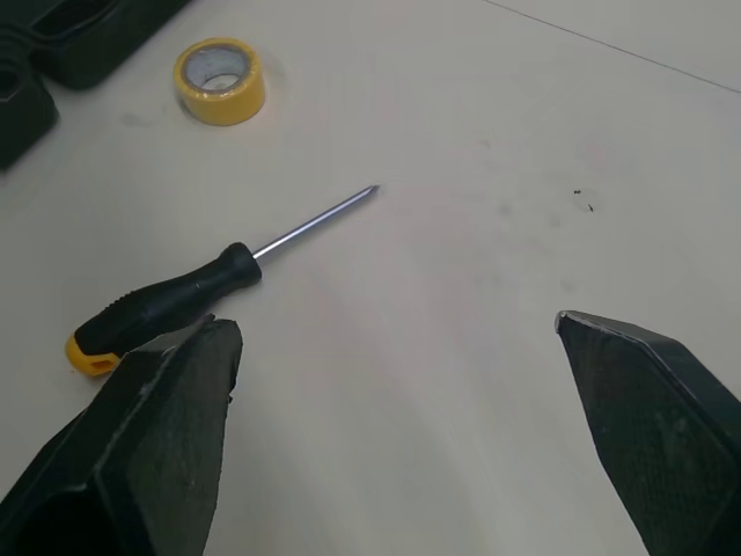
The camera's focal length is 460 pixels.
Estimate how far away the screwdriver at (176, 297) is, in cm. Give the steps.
Actual size ≈ 14.5 cm
Edges: (69, 361), (368, 186)
Size in the image = √((368 - 69)² + (361 - 186)²) = 346 px
Distance from the camera = focal length × actual size / size in the image = 460 × 14.5 / 346 = 19.3 cm
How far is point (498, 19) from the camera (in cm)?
27.1
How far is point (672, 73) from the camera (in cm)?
25.5
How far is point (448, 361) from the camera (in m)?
0.185
